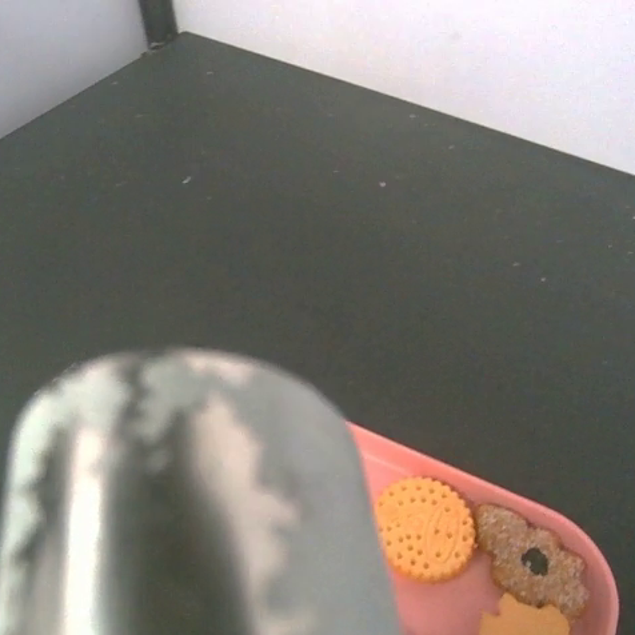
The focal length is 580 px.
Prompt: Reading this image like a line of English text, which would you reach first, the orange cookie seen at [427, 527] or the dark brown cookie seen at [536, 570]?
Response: the orange cookie

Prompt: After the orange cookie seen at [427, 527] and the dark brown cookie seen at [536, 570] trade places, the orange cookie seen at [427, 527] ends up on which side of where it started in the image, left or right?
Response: right

